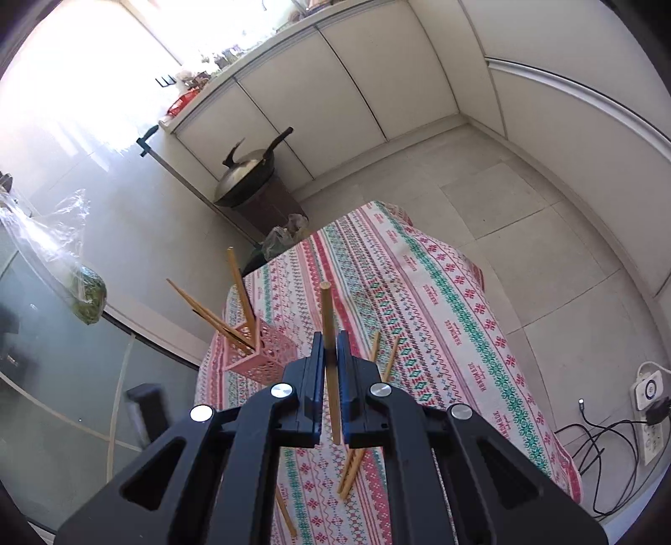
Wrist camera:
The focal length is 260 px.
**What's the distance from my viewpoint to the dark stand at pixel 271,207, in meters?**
1.024

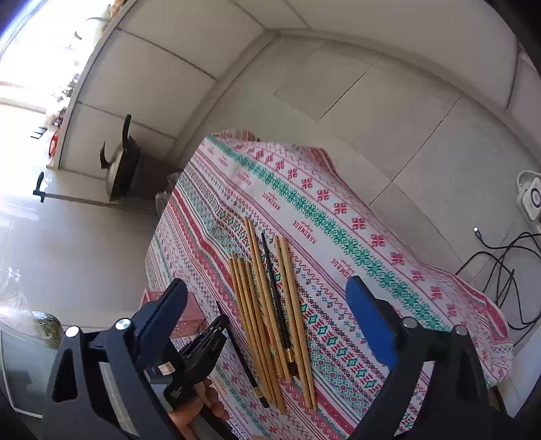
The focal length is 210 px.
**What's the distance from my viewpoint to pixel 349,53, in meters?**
0.529

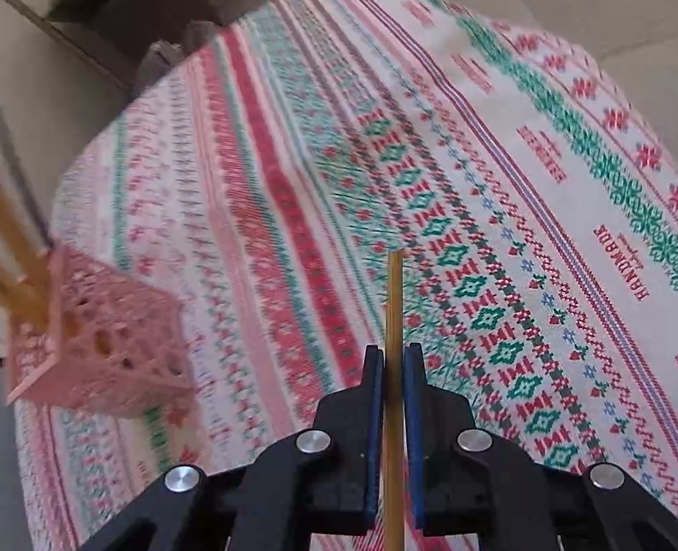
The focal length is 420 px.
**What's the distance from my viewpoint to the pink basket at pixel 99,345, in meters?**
0.194

